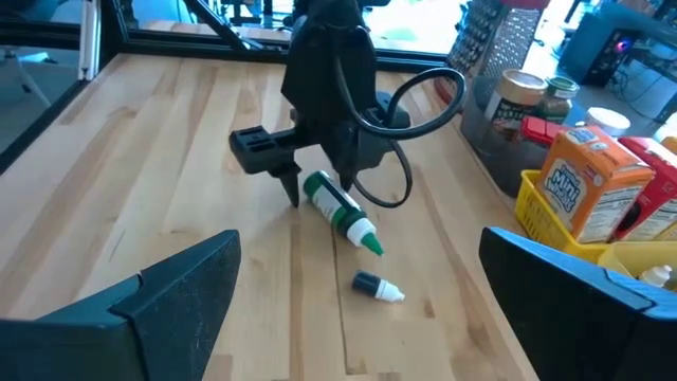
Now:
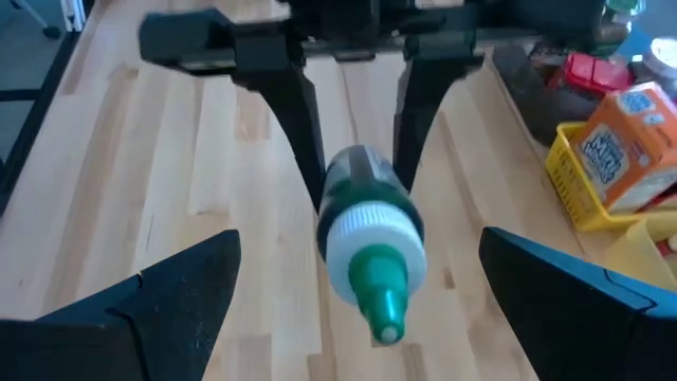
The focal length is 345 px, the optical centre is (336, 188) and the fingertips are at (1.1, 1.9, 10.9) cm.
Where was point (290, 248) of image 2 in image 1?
[264, 269]
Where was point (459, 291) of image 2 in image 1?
[439, 320]
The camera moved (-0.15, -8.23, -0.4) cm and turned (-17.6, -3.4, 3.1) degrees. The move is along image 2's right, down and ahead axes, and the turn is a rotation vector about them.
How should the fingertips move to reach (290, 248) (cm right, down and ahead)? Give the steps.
Same point in image 1: (264, 269)
Lens distortion: small
Without the rotation = (264, 269) rotated by (17.6, 3.4, -3.1) degrees = (288, 164)
Disparity in y = 164 - 248 = -84 px
Pixels from centre = 164 - 188 = -24 px
Depth = (focal length * move down - pixels from centre * move ahead) / disparity = (345 * (-8.23) - (-24) * (-0.4)) / (-84) = (-2839.35 - 9.6) / (-84) = -2848.95 / (-84) = 33.9 cm
Right of the camera = (x - centre x) * depth / focal length = (290 - 336) * 33.9 / 345 = -4.5 cm
Down from the camera = (y - centre y) * depth / focal length = (248 - 188) * 33.9 / 345 = 5.9 cm
From the fingertips = (right, down, depth) - fingertips = (-4.5, 5.9, 33.9) - (1.1, 1.9, 10.9) = (-5.6, 4.0, 23.0) cm
Between the fingers? no
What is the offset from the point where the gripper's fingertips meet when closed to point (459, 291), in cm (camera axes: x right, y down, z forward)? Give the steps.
Same point in image 1: (439, 320)
Lens distortion: small
Without the rotation = (439, 320) rotated by (17.6, 3.4, -3.1) degrees = (458, 204)
Disparity in y = 204 - 291 = -87 px
Pixels from centre = 204 - 188 = 16 px
Depth = (focal length * move down - pixels from centre * move ahead) / disparity = (345 * (-8.23) - 16 * (-0.4)) / (-87) = (-2839.35 - (-6.4)) / (-87) = -2832.95 / (-87) = 32.6 cm
Right of the camera = (x - centre x) * depth / focal length = (459 - 336) * 32.6 / 345 = 11.6 cm
Down from the camera = (y - centre y) * depth / focal length = (291 - 188) * 32.6 / 345 = 9.7 cm
From the fingertips = (right, down, depth) - fingertips = (11.6, 9.7, 32.6) - (1.1, 1.9, 10.9) = (10.5, 7.8, 21.7) cm
Between the fingers? no
